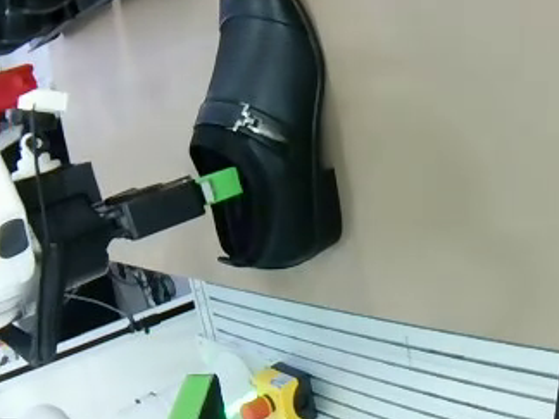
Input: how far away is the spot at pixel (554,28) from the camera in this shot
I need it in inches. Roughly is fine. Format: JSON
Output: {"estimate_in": 13}
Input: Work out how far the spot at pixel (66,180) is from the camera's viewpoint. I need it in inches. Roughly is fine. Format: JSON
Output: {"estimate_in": 18}
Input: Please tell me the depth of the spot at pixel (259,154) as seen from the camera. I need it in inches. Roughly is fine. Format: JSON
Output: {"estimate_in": 19}
